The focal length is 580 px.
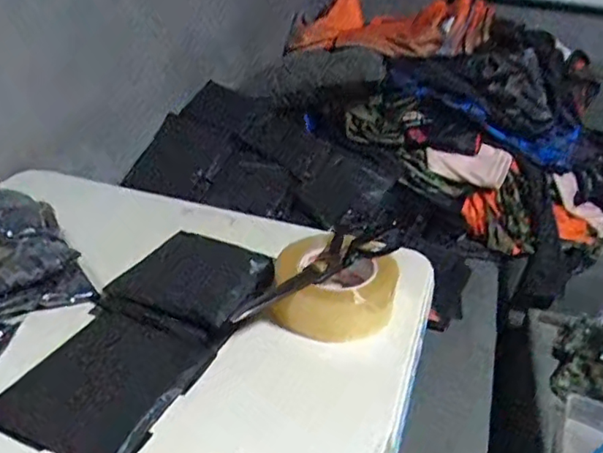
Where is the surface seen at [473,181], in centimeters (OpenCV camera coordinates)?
(42.8, -11.3, 142.0)

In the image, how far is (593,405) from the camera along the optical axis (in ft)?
3.54

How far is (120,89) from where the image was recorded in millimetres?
1184

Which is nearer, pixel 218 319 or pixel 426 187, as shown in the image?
pixel 218 319

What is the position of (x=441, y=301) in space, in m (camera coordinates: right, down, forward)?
(0.281, 0.150, 1.151)

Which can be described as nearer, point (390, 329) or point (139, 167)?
point (390, 329)

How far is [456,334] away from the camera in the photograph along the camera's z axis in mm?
1104

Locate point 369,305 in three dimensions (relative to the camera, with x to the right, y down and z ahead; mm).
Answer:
(69, 81, 586)

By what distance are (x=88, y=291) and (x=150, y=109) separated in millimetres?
700

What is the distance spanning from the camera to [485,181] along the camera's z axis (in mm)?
1413

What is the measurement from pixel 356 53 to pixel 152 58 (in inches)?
22.42

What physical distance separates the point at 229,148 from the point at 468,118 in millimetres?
606

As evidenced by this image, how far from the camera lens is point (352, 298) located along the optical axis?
1.884ft

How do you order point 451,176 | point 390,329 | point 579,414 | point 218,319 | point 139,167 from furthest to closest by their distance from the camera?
1. point 451,176
2. point 139,167
3. point 579,414
4. point 390,329
5. point 218,319

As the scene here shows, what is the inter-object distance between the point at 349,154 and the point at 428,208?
22.0 cm

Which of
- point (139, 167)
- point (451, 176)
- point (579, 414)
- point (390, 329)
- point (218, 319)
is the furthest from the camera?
point (451, 176)

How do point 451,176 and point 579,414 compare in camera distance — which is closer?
point 579,414

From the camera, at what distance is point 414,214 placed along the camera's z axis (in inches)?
50.83

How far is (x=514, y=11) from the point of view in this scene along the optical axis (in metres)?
1.72

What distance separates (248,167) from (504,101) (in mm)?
718

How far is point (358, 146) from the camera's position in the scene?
138.6 centimetres

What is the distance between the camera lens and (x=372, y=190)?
1.30 m

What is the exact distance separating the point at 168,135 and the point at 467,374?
773 mm
